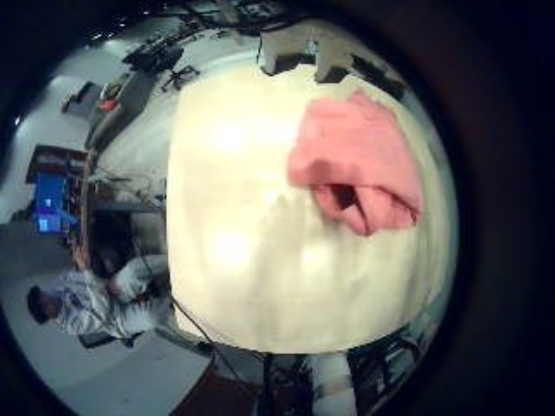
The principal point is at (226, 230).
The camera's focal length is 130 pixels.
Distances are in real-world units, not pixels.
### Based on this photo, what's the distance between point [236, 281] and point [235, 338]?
156 mm

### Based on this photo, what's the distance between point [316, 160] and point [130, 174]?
2238 mm

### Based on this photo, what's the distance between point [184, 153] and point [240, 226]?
218 mm

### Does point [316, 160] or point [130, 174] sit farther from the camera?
Point [130, 174]

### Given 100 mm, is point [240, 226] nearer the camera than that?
No

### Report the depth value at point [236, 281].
239 mm

